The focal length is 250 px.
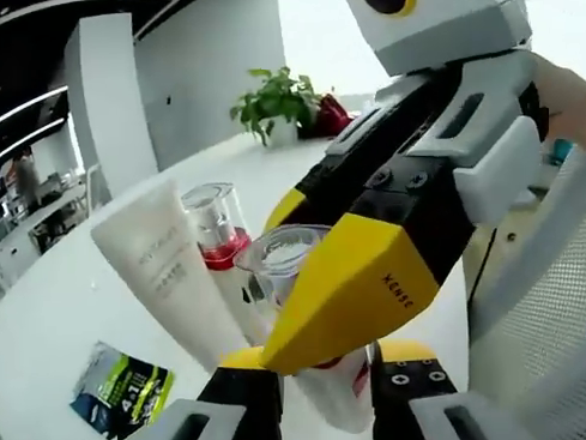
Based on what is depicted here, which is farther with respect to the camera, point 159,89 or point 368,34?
point 159,89

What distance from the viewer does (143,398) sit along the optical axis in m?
0.184

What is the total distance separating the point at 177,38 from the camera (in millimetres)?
2391

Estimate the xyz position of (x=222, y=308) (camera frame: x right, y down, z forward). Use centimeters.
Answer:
(-4.9, 6.0, 16.3)

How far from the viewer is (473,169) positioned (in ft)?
0.149

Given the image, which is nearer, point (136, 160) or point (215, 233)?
point (215, 233)

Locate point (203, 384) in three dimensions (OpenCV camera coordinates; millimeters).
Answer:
(-94, 160, 203)

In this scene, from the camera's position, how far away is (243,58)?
7.540 ft

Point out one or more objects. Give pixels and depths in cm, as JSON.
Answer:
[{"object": "potted plant", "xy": [277, 103], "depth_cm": 92.0}]

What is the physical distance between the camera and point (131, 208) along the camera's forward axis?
0.109 metres

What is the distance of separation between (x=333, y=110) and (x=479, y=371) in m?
1.036

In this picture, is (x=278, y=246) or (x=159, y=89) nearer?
(x=278, y=246)

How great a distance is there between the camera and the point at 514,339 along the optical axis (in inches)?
5.78

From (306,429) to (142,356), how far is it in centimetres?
21.0

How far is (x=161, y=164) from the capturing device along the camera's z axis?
3.409m

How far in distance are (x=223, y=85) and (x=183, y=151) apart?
3.584ft

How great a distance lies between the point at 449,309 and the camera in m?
0.222

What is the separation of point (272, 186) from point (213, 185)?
1.505 feet
